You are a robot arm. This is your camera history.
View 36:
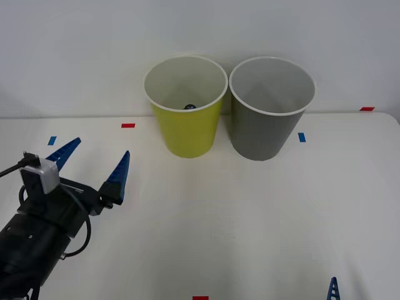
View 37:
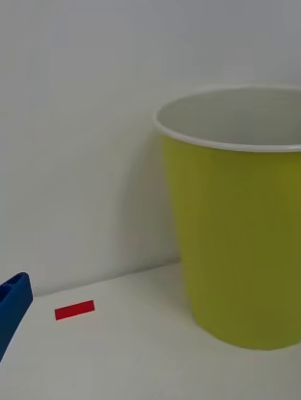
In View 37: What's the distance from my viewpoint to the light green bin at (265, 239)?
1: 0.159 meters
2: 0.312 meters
2: 0.312 meters
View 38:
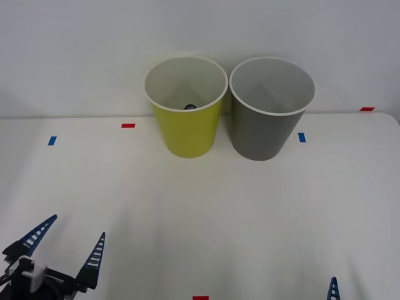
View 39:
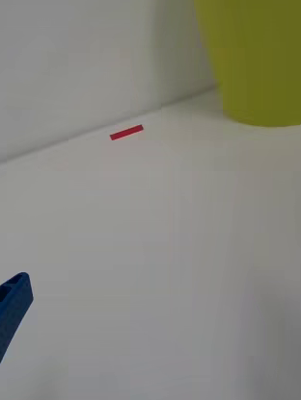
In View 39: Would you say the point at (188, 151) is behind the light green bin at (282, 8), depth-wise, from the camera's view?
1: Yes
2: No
1: Yes
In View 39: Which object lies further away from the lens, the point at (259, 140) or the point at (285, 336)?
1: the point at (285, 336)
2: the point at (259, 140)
2: the point at (259, 140)
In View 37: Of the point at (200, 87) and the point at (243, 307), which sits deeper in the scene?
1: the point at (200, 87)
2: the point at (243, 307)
1: the point at (200, 87)
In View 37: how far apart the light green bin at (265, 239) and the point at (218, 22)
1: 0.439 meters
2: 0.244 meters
2: 0.244 meters
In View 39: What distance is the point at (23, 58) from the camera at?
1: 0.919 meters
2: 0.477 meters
2: 0.477 meters
